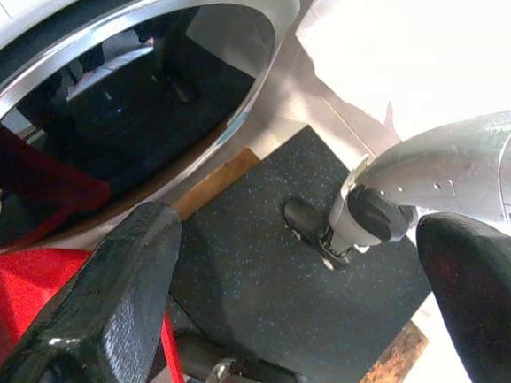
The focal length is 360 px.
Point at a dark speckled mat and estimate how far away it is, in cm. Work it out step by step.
Pixel: (281, 269)
Opposite edges: (223, 192), (373, 364)
Size in pixels = sqrt((373 - 223)^2 + (364 - 192)^2) = 228 px
Actual size: about 47.2 cm
Distance from the camera = focal length * actual size / size in pixels = 360 * 47.2 / 228 = 74.5 cm
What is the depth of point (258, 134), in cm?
100.2
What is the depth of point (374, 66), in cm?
44.7
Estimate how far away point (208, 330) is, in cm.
68.2
